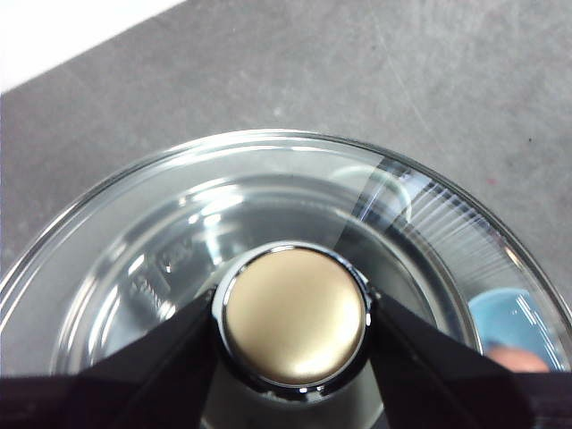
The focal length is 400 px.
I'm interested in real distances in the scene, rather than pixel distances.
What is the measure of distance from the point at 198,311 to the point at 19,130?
0.510 metres

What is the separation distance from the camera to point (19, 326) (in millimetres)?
158

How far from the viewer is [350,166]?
0.205 metres

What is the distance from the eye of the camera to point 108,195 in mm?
185

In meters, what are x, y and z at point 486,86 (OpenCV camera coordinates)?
(0.255, -0.170, 0.536)

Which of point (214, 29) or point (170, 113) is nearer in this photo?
point (170, 113)

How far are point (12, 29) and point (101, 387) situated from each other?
22.95 inches

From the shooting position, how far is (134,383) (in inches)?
3.03

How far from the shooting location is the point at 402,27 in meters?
0.602

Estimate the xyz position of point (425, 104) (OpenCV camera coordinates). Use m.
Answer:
(0.170, -0.142, 0.519)

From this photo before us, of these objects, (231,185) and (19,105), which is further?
(19,105)

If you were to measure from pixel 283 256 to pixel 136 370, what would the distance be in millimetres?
47

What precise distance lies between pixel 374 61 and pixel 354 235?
1.417 ft

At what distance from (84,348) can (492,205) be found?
41.1 cm

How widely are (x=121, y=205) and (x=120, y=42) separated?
0.495 meters

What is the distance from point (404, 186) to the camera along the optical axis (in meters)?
0.197

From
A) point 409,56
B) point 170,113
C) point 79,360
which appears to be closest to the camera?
point 79,360

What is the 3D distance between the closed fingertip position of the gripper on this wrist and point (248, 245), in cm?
8.1

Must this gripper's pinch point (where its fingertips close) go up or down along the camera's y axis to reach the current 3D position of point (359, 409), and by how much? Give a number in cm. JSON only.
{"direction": "down", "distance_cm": 3.1}

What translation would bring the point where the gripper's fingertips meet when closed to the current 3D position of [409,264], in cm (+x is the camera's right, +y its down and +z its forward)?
(5.5, -0.4, 5.7)

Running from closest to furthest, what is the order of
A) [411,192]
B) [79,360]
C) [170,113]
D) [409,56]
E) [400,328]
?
[400,328]
[79,360]
[411,192]
[170,113]
[409,56]

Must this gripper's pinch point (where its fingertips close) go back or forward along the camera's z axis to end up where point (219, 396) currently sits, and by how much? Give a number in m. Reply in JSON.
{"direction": "back", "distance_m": 0.020}

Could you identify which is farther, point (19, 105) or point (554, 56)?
point (554, 56)

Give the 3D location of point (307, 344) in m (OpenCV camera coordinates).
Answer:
(0.004, 0.032, 0.099)

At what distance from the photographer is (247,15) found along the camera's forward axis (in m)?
0.618

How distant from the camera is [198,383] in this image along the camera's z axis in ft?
0.369

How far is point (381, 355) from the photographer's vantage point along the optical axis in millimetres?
116
